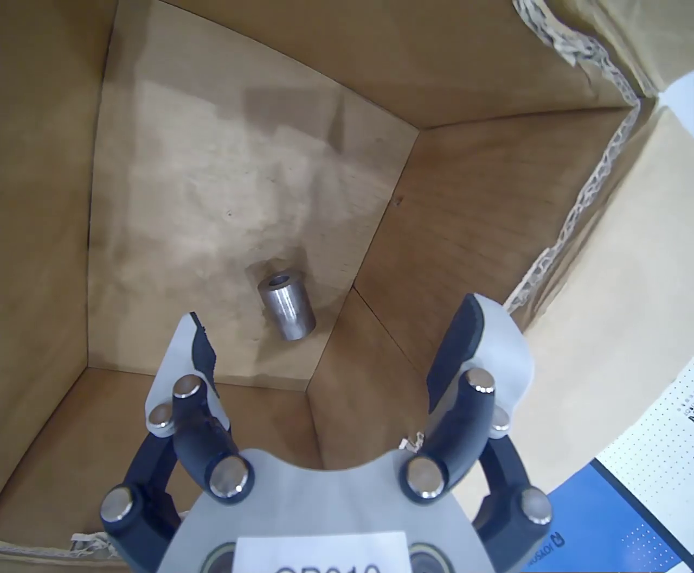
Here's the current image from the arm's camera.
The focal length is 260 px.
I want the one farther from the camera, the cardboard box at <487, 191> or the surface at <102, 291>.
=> The surface at <102, 291>.
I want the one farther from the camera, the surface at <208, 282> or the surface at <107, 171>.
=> The surface at <208, 282>.
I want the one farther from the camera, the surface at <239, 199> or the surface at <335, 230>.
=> The surface at <335, 230>.
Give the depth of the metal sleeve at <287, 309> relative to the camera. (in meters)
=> 0.214 m.
